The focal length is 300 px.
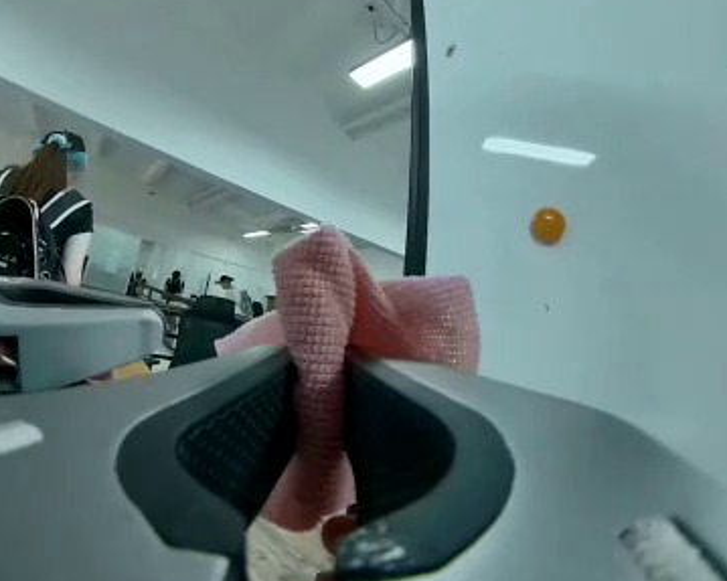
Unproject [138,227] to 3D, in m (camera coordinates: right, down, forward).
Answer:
(-4.146, -0.931, 4.725)

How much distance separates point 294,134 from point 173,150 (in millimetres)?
1404

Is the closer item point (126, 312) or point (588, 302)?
point (126, 312)

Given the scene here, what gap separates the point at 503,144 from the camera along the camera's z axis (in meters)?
0.28

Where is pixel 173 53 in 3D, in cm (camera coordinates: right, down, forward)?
(-166.3, -196.8, 179.5)

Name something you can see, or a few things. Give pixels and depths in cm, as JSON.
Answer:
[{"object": "cloth", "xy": [353, 312], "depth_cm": 10.7}]

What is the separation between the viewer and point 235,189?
2.50m

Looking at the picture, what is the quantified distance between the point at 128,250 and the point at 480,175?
675.3 cm

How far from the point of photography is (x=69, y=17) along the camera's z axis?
1068mm

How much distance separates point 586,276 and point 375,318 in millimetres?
234

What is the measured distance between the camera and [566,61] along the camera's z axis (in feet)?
0.85

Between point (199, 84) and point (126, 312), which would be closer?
point (126, 312)

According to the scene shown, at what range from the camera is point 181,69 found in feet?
6.20

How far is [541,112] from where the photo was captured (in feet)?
0.88

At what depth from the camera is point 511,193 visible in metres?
0.27

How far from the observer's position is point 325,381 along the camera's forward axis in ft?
0.34

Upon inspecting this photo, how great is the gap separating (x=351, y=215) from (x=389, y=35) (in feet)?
7.22

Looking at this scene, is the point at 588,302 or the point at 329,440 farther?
the point at 588,302
